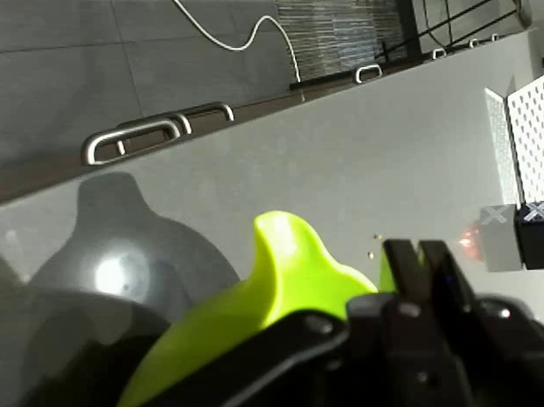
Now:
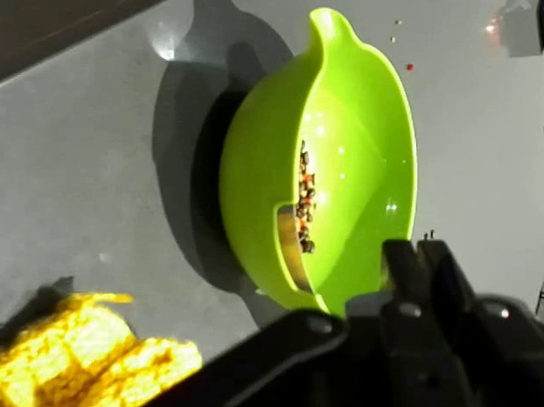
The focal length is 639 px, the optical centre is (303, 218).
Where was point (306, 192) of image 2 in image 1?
out of view
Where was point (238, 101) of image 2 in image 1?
[148, 348]
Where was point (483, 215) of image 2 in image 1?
out of view
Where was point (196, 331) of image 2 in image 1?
out of view
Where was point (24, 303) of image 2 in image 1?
out of view
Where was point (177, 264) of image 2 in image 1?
out of view
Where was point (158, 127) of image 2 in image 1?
out of view
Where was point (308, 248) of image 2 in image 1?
out of view
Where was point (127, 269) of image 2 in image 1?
out of view
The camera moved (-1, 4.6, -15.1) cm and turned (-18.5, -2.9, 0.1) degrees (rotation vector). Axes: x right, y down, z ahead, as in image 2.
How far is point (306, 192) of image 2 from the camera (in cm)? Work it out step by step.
In image 1: out of view, so can't triangulate
Depth ≈ 49.1 cm
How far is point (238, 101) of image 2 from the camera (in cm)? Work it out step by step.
In image 1: (148, 348)
Lens distortion: small
Without the rotation = (148, 348) rotated by (18.5, 2.9, -0.1) degrees = (184, 139)
Shift in x = 184 − 238 = -54 px
Pixels from centre = 184 − 303 = -119 px
Depth = (focal length × move right − pixels from centre × move ahead) / shift = (639 × (-1) − (-119) × (-15.1)) / (-54) = (-639 − 1796.9) / (-54) = -2435.9 / (-54) = 45.1 cm
